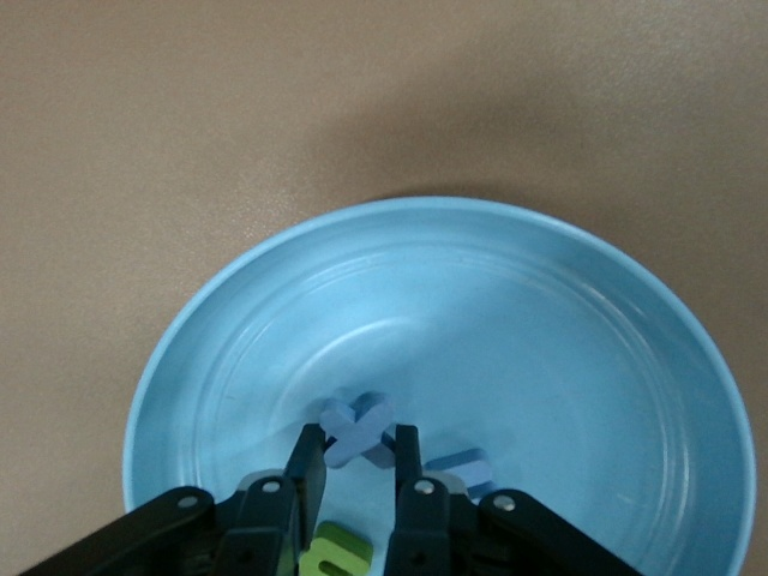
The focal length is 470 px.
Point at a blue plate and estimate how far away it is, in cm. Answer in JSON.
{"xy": [519, 339], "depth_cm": 15.8}
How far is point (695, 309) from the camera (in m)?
0.16
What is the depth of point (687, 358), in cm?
13.8
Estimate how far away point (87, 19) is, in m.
0.15
